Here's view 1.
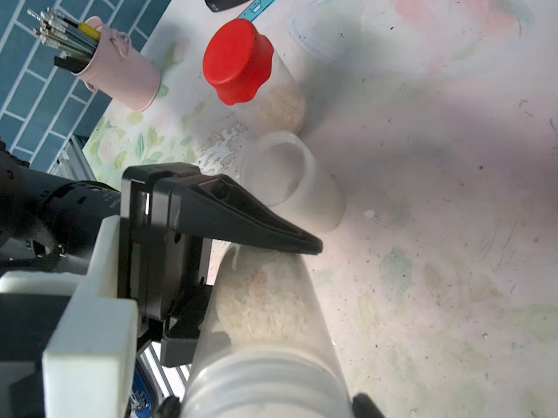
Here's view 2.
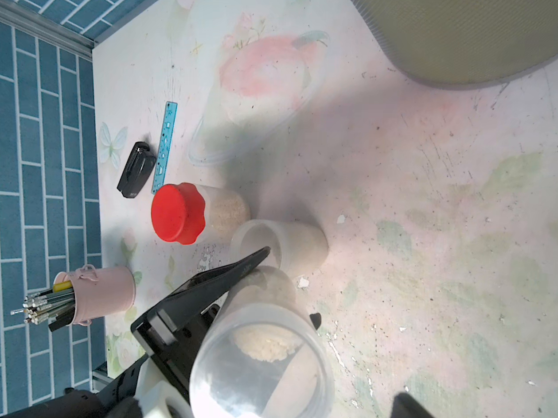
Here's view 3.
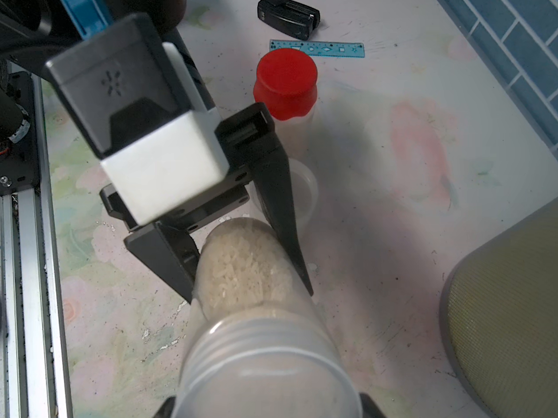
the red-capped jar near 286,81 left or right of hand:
Right.
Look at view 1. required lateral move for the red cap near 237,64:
Left.
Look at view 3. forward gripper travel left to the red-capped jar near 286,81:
29 centimeters.
